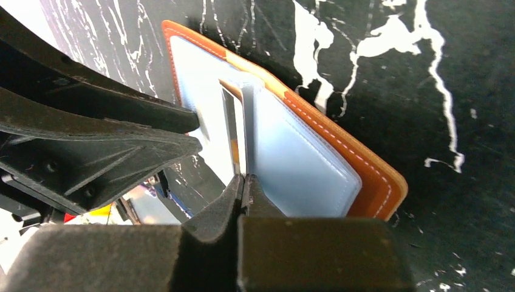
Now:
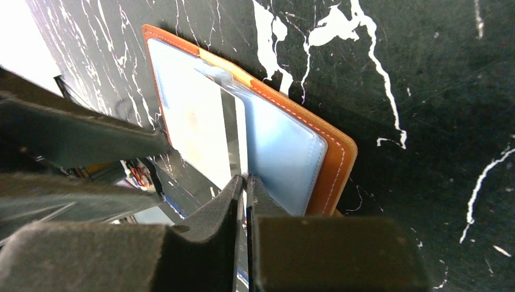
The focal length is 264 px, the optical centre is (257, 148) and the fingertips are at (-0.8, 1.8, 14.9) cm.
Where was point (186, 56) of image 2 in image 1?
[211, 58]
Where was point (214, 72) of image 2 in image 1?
[242, 80]
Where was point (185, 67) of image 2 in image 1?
[210, 68]
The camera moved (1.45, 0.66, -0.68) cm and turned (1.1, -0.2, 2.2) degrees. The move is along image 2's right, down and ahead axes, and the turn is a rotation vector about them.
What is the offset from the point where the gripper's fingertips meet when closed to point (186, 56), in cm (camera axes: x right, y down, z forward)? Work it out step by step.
Match in image 1: (211, 58)
Lens distortion: small
With the camera's turn undone = (211, 58) rotated by (-1.1, 0.2, -2.2) degrees = (209, 65)
Disparity in x = 209 − 186 = 23 px
Pixels from centre = 209 − 257 = -48 px
Depth = (focal length × move right − pixels from centre × move ahead) ÷ disparity = (264 × 1.45 − (-48) × (-0.68)) ÷ 23 = (382.8 − 32.64) ÷ 23 = 350.16 ÷ 23 = 15.2 cm
Right of the camera = (x − centre x) × depth ÷ focal length = (186 − 257) × 15.2 ÷ 264 = -4.1 cm
Down from the camera = (y − centre y) × depth ÷ focal length = (56 − 148) × 15.2 ÷ 264 = -5.3 cm
From the fingertips = (right, down, depth) − fingertips = (-4.1, -5.3, 15.2) − (-0.8, 1.8, 14.9) = (-3.3, -7.1, 0.3) cm
Between the fingers? no
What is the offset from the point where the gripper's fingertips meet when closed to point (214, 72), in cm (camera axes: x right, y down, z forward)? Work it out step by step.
Match in image 1: (242, 80)
Lens distortion: small
With the camera's turn undone = (242, 80) rotated by (-1.1, 0.2, -2.2) degrees = (241, 86)
Disparity in x = 241 − 214 = 27 px
Pixels from centre = 241 − 257 = -16 px
Depth = (focal length × move right − pixels from centre × move ahead) ÷ disparity = (264 × 1.45 − (-16) × (-0.68)) ÷ 27 = (382.8 − 10.88) ÷ 27 = 371.92 ÷ 27 = 13.8 cm
Right of the camera = (x − centre x) × depth ÷ focal length = (214 − 257) × 13.8 ÷ 264 = -2.2 cm
Down from the camera = (y − centre y) × depth ÷ focal length = (72 − 148) × 13.8 ÷ 264 = -4.0 cm
From the fingertips = (right, down, depth) − fingertips = (-2.2, -4.0, 13.8) − (-0.8, 1.8, 14.9) = (-1.4, -5.8, -1.1) cm
Between the fingers? no
